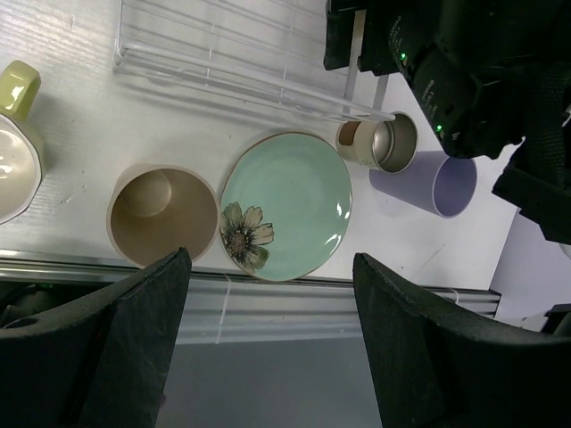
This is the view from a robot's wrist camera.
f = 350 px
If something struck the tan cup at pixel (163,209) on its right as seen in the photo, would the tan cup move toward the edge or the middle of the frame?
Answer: the edge
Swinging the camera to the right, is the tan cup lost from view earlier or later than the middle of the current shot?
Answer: earlier
